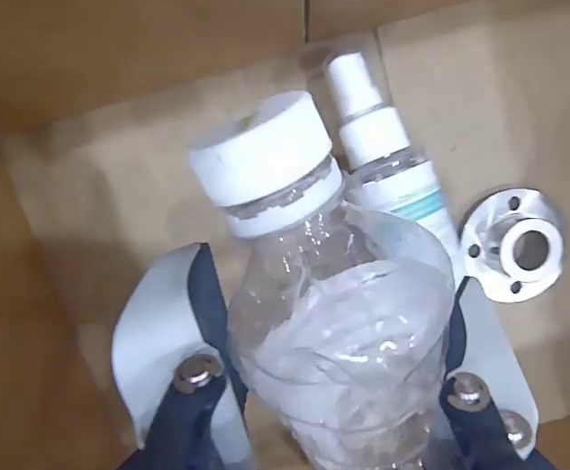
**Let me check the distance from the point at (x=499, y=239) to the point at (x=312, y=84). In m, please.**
approx. 0.109 metres

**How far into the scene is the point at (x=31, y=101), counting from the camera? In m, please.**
approx. 0.179 metres

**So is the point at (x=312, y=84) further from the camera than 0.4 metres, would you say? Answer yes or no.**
no

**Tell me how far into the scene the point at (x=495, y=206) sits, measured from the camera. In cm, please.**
approx. 18.8 centimetres

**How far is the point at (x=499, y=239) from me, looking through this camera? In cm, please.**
approx. 18.8 centimetres

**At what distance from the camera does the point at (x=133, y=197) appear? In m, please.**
approx. 0.205 metres

